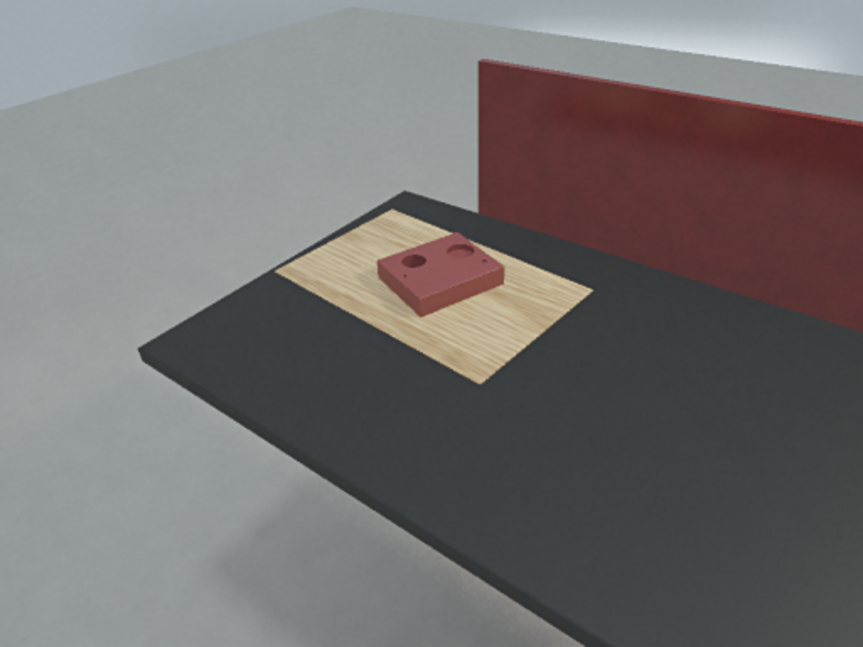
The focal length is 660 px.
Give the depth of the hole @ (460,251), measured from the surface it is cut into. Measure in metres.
0.011m
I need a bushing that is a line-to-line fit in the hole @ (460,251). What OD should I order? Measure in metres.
0.046m
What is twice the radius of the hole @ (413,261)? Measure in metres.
0.040m
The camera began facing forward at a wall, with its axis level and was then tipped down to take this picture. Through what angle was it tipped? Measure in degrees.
37 degrees
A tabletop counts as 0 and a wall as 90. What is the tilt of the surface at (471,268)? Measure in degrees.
2 degrees
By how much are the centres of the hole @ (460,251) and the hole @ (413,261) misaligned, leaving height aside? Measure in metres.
0.080m
